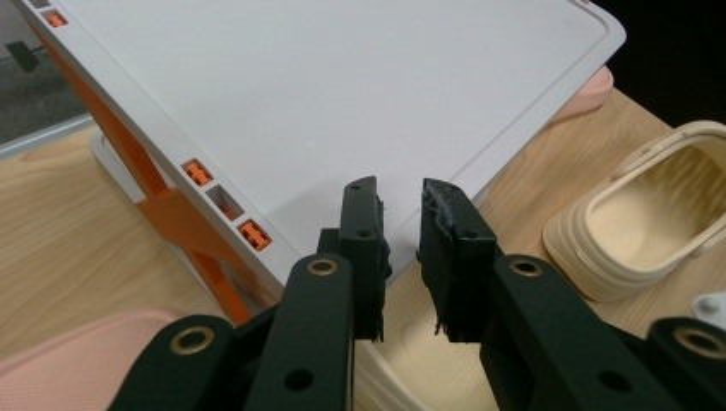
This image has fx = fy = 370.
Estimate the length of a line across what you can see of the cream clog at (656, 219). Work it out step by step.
True size ≈ 8.6 cm
Edge pixels: (622, 166), (682, 260)
Size in pixels = √((682 − 622)² + (260 − 166)²) = 112 px
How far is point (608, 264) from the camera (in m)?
0.281
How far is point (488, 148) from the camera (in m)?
0.157
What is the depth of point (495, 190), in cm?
35.8
